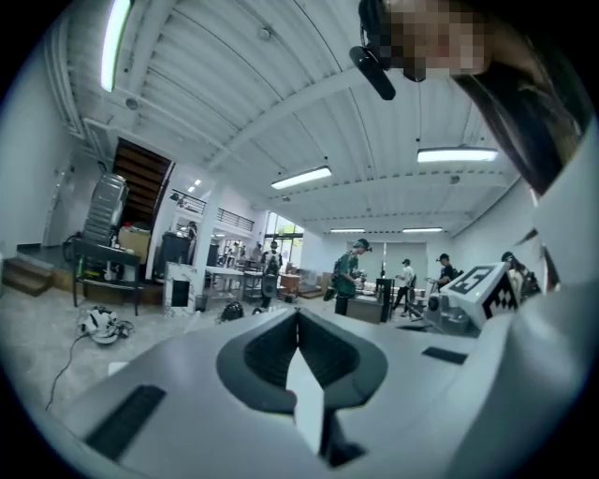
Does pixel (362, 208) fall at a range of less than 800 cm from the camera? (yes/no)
Yes
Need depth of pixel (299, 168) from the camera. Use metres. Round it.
About 2.44 m from the camera.
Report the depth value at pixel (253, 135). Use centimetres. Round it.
Estimated at 155 cm.
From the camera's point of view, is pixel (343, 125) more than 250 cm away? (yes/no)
No
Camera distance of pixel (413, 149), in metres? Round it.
Roughly 1.45 m from the viewpoint.
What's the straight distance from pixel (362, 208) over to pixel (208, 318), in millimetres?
It's about 4199 mm.
